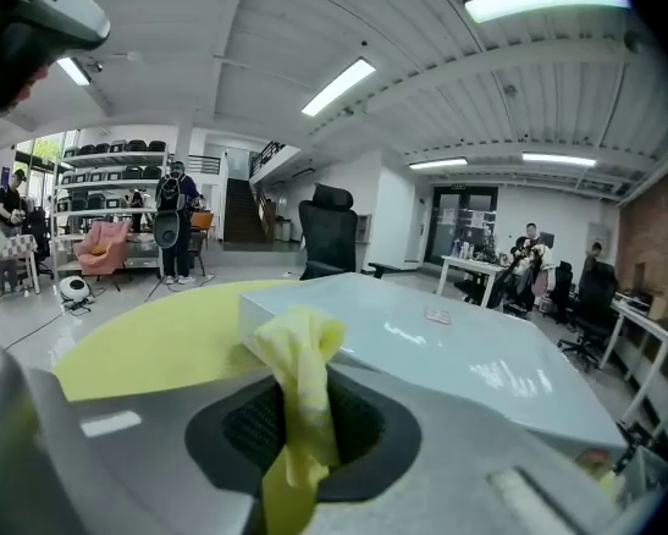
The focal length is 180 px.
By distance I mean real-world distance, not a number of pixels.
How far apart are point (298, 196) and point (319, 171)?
1.18m

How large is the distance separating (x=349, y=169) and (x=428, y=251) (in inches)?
128.74

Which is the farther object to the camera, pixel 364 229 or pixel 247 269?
pixel 364 229

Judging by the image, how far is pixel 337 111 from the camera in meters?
2.51

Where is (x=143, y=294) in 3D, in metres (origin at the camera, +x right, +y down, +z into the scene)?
(-2.131, 0.308, 1.419)

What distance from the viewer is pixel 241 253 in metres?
3.29

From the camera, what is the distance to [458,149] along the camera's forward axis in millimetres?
2955

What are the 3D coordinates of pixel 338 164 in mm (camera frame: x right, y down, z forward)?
(174, -2626, 4371)

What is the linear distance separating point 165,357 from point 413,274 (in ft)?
17.09

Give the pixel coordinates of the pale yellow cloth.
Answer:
[298, 343]

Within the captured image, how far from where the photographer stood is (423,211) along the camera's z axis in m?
4.91

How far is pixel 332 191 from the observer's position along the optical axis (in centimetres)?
126.2

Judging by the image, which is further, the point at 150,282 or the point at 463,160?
the point at 463,160

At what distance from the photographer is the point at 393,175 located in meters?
3.86

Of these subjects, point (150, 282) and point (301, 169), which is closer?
point (150, 282)

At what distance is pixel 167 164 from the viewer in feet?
6.69

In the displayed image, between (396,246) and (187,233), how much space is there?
4255 millimetres

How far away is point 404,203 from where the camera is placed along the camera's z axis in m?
4.28
